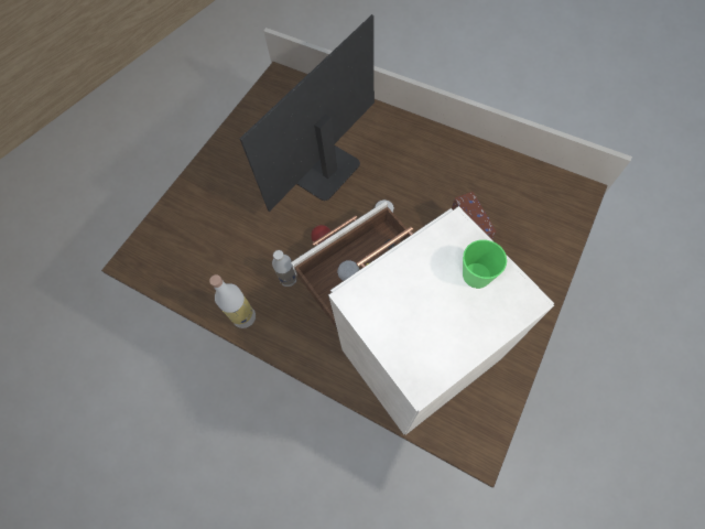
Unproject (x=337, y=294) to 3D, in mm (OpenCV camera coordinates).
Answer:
(-32, 67, 1039)

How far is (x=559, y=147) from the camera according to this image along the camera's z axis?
5.371 feet

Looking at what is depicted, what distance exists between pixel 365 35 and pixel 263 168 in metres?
0.516

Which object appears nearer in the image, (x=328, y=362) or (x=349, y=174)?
(x=328, y=362)

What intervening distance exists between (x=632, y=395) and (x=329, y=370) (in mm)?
1563

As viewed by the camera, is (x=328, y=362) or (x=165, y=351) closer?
(x=328, y=362)

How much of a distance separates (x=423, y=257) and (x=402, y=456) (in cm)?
134.7

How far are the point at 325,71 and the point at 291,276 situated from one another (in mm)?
627

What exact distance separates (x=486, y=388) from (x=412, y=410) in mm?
511

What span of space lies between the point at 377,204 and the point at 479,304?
0.735m

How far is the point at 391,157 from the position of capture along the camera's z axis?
5.798ft

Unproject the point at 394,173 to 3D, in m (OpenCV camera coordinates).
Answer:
(0.157, -0.335, 1.735)

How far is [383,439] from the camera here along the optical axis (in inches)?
83.81

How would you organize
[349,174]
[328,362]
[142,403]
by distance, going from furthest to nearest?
[142,403] > [349,174] > [328,362]

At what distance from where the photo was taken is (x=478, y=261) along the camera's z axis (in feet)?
3.429

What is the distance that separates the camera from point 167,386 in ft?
7.466

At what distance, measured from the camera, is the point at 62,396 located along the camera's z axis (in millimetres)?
2279

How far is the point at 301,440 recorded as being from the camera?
2143 millimetres

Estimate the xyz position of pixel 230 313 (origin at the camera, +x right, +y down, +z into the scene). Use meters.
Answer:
(-0.356, 0.143, 1.378)

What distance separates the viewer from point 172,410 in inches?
87.63

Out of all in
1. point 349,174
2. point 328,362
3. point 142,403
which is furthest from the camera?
point 142,403

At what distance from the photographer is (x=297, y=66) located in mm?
1961
